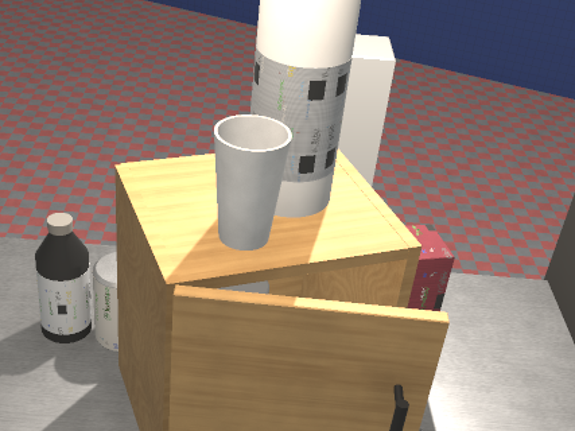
the surface at (344,296) distance from viewpoint = 0.96 meters
depth to the cup seen at (248,177) = 0.72 meters
distance from the bottle seen at (63,282) to the cup seen at (248,177) = 0.38 meters
the surface at (138,341) depth estimate = 0.88 meters
the bottle seen at (63,282) depth = 1.00 meters
3D distance between the surface at (210,160) and the surface at (138,341) = 0.21 meters
